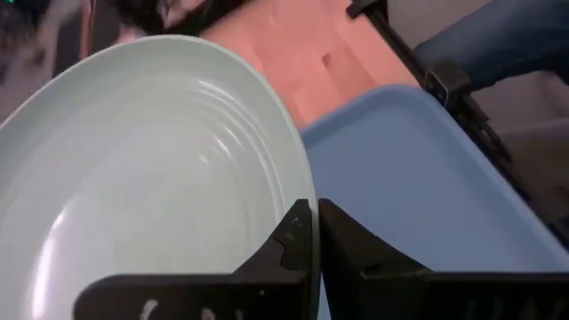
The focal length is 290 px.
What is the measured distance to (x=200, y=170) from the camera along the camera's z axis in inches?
6.21

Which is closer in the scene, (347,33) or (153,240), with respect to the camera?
(153,240)

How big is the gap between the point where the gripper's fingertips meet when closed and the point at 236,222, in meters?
0.048

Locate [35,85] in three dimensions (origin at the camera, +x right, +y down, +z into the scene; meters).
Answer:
(-2.665, -0.815, 3.018)

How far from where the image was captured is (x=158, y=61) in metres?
0.172

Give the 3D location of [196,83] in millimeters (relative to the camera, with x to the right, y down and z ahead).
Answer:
(-52, -46, 165)

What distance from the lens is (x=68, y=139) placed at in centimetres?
18.4

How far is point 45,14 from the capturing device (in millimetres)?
3741

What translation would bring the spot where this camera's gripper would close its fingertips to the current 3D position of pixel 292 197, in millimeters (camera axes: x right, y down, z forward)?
(-7, -4, 12)

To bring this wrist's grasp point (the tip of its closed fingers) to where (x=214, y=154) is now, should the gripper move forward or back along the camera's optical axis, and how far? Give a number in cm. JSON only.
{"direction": "forward", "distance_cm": 4.8}

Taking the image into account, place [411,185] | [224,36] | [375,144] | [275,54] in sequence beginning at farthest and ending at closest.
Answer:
[224,36], [275,54], [375,144], [411,185]

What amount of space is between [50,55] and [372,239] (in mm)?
4232

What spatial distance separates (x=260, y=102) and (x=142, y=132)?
88 mm

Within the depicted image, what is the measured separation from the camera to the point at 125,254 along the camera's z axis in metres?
0.157

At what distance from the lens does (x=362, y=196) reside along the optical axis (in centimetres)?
35.4

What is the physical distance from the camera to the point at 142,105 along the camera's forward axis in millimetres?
179

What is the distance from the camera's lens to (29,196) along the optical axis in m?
0.179

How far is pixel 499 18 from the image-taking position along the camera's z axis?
16.83 inches

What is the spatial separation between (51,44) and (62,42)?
0.823 feet

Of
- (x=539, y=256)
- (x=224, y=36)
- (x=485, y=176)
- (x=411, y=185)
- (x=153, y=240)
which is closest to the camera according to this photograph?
(x=153, y=240)

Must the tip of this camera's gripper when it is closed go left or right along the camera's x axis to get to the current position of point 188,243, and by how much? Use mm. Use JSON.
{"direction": "left", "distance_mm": 61}

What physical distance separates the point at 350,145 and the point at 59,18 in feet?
14.985

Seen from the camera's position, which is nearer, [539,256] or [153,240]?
[153,240]

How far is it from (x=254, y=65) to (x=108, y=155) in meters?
0.382

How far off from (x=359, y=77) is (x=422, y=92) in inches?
3.92

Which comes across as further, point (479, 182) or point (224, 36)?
point (224, 36)

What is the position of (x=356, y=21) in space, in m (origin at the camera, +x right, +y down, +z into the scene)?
(0.113, -0.227, 0.460)
